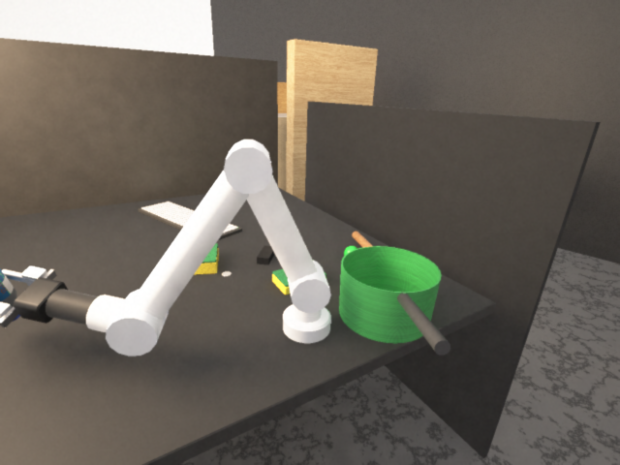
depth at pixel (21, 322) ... 67.8 cm
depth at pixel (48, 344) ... 62.2 cm
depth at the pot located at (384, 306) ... 62.7 cm
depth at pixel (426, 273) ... 74.3 cm
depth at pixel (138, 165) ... 136.6 cm
